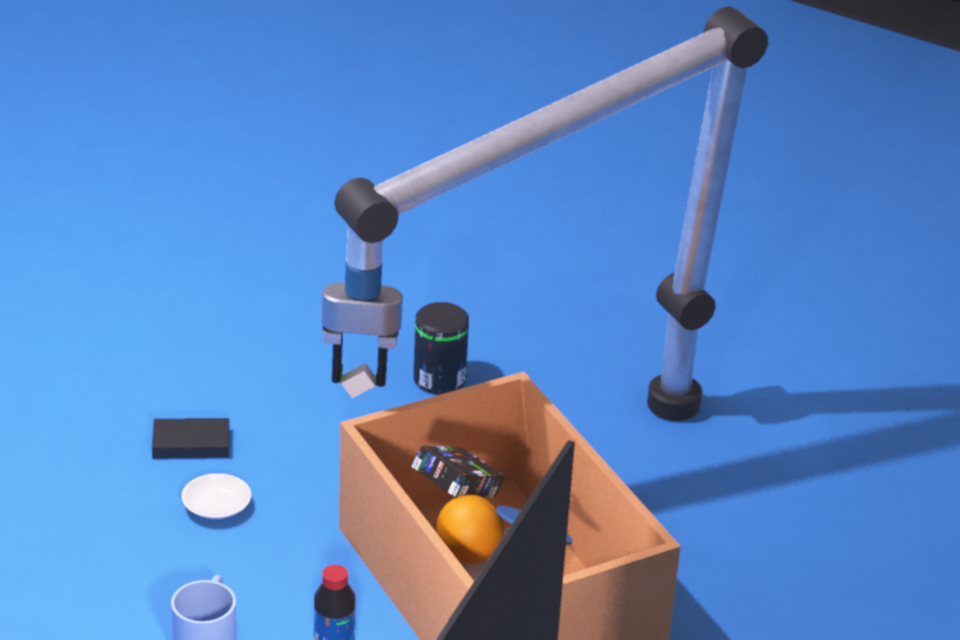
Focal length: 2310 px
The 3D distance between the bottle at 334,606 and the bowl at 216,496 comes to 0.35 meters.
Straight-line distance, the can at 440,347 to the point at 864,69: 1.25 meters.
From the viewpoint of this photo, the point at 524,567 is 2.35 meters away.
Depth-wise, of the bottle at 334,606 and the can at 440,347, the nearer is the bottle.
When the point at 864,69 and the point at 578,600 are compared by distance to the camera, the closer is the point at 578,600.
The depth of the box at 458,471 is 2.76 meters.
